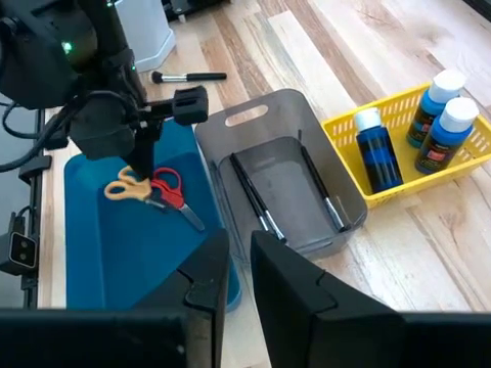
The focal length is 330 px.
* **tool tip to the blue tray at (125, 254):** 14.3 inches
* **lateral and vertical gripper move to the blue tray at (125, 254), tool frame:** 4.8 inches to the left, then 7.3 inches down
